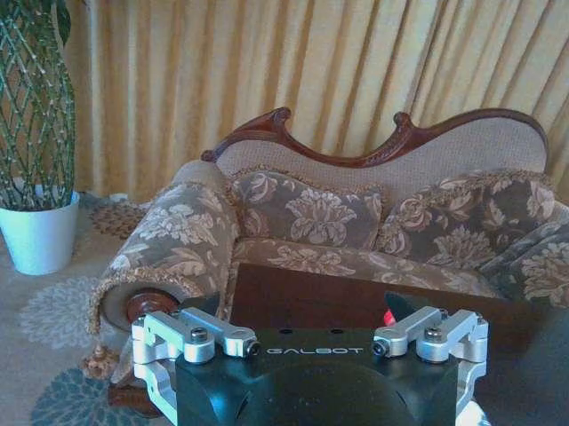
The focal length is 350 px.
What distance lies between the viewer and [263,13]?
1.895m

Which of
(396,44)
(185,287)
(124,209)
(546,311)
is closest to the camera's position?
(546,311)

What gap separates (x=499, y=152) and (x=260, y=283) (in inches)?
62.74

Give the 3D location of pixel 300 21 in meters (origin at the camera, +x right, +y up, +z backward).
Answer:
(0.077, 1.079, -1.918)

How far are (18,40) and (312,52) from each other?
136.9 centimetres

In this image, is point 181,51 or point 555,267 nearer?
point 555,267

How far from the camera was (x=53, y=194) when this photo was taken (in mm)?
1579

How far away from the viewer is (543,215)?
4.970ft

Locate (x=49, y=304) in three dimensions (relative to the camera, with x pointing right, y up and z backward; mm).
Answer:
(-1008, -376, -1475)

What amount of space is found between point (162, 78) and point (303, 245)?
1.343m

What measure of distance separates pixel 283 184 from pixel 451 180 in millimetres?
757

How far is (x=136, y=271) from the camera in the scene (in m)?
0.831

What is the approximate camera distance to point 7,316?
4.535ft

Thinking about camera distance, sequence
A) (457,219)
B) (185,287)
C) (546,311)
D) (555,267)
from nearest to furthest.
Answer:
(546,311) < (185,287) < (555,267) < (457,219)

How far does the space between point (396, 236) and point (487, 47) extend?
1.389 metres

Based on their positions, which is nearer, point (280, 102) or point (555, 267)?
point (555, 267)

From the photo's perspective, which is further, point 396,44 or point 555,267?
point 396,44

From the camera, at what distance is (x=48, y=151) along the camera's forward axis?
4.931 feet

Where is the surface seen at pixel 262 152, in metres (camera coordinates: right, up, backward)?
(-0.107, 0.298, -1.609)

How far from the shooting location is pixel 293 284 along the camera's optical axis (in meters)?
0.532

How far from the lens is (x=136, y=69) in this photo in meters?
1.973

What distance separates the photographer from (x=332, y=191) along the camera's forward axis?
156.4 cm

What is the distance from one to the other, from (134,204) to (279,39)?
1400 mm
